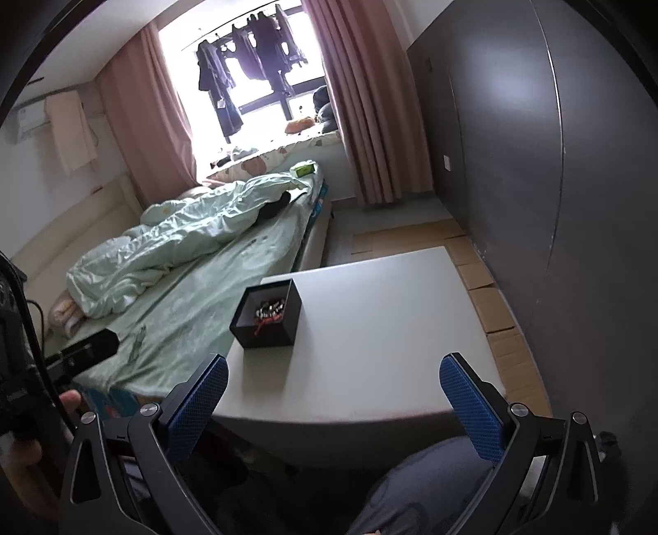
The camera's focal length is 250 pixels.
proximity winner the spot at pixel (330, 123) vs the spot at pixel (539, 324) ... the spot at pixel (539, 324)
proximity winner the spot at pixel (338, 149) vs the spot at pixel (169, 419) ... the spot at pixel (169, 419)
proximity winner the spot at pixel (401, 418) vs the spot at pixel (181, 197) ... the spot at pixel (401, 418)
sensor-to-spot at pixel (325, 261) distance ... 1.44 meters
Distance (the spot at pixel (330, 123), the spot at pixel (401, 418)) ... 1.90 meters
